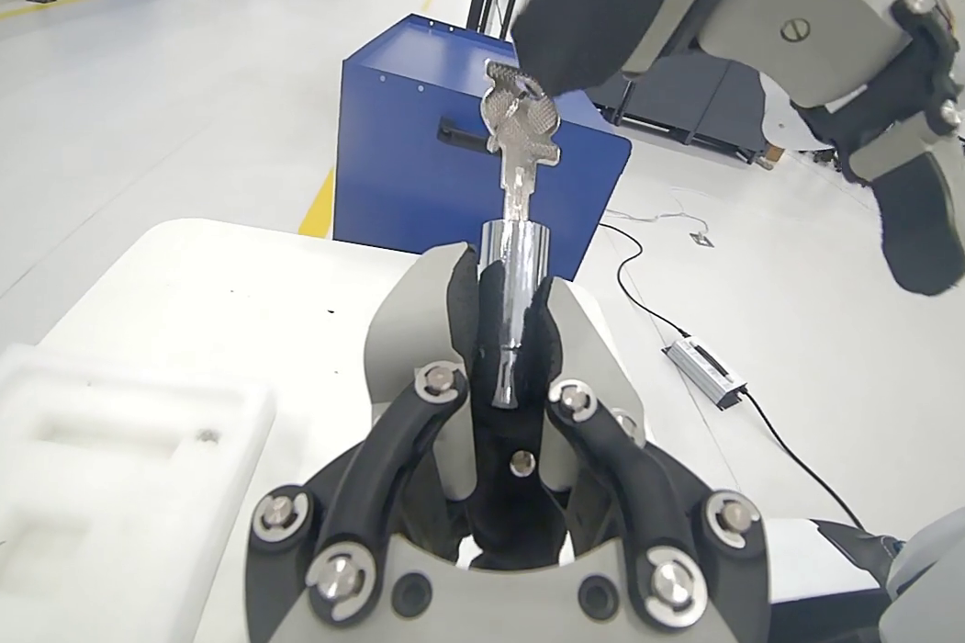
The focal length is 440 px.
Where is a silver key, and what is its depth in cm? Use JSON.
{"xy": [519, 116], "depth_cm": 13.5}
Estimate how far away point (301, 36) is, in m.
3.585
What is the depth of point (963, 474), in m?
1.598
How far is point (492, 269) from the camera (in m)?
0.118
